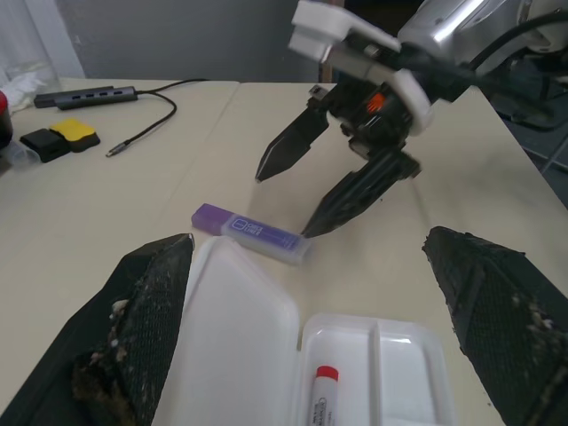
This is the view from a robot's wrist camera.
Please work out how wide the purple highlighter @ (x=285, y=246) is. Measure in inches. -> 0.9
